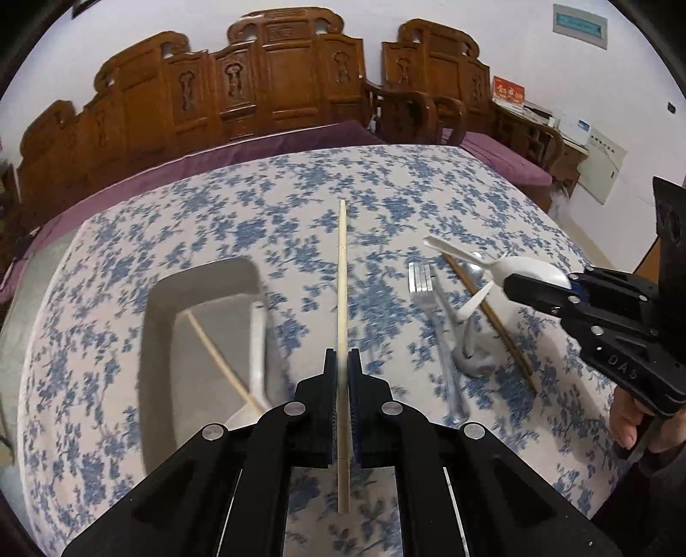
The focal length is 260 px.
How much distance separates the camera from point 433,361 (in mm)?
236

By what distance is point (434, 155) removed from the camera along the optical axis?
56.4 centimetres

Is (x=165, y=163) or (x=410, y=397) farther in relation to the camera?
(x=165, y=163)

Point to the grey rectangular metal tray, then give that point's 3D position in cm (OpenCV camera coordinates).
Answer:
(162, 300), at (-18.8, 0.9, 22.9)

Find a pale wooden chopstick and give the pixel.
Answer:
[341, 277]

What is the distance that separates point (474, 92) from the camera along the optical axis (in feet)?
3.415

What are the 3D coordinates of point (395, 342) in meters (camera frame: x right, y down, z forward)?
(0.052, 0.050, 0.249)

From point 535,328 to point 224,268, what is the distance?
35.9 centimetres

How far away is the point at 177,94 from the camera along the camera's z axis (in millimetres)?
733

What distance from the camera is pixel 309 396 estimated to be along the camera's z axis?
8.9 centimetres

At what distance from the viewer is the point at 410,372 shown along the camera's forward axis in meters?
0.229

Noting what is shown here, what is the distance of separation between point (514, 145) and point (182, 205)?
1533 mm

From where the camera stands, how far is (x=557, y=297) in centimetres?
11.6

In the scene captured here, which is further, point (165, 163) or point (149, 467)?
point (165, 163)

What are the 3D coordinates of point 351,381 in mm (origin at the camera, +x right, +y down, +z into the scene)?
(3, 34, 96)

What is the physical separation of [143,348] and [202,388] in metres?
0.067

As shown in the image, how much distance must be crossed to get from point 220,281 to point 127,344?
148 mm

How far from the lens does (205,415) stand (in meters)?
0.193

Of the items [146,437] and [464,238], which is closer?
[146,437]
